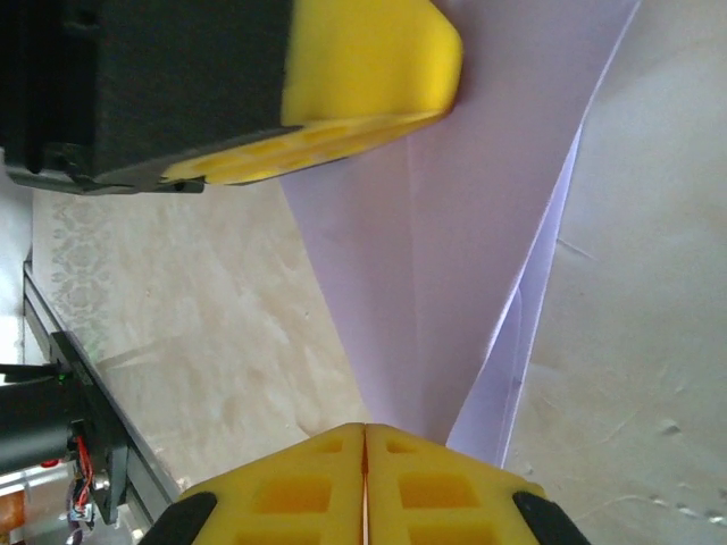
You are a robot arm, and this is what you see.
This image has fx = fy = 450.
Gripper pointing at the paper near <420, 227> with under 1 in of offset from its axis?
No.
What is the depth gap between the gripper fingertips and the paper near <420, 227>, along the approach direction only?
Close to 4 cm.
